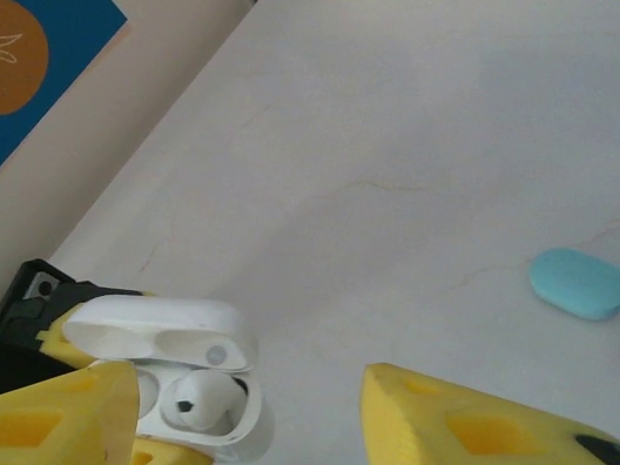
Along the camera's viewing axis, the pale blue oval case is 13 inches out.
